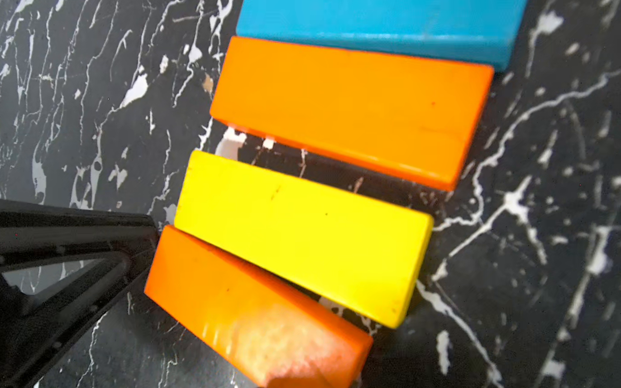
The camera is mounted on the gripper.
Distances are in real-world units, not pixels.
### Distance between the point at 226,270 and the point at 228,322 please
Close to 1.6 cm.

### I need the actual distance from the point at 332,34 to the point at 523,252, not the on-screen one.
Close to 8.0 cm.

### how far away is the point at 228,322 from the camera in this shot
Looks like 9.6 cm.

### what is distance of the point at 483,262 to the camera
Estimated at 8.3 cm.

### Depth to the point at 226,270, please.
About 9.9 cm from the camera.

